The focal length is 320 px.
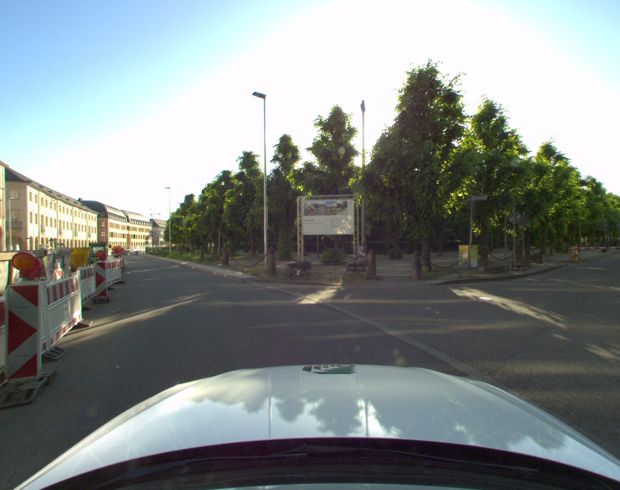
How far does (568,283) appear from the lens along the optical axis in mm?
10713

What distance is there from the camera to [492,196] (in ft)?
58.3

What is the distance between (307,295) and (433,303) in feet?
11.7

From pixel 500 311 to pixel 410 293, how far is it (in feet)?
9.42

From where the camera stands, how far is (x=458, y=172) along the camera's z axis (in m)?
12.9

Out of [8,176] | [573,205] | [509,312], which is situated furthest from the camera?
[8,176]

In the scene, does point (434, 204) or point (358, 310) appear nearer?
point (358, 310)

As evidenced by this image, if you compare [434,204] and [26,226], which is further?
[26,226]

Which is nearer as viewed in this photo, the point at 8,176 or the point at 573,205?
the point at 573,205

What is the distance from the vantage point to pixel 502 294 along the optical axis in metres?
8.70

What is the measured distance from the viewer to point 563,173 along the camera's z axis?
25816 mm

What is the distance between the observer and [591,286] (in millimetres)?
9821

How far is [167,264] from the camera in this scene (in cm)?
2861

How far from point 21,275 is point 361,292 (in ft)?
26.4

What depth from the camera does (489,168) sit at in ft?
58.7

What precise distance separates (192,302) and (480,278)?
34.0 ft

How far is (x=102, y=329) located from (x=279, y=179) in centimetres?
2203

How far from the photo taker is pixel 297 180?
2050 centimetres

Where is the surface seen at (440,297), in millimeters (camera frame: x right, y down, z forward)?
(3550, 1399, 8510)

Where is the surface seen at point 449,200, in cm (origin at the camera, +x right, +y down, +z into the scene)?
(612, -194, 1372)

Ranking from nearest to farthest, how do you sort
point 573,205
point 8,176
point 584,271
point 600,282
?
point 600,282 < point 584,271 < point 573,205 < point 8,176

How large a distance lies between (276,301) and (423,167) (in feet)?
33.5

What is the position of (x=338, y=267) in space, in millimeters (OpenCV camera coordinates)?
(1606, 1257, 17968)
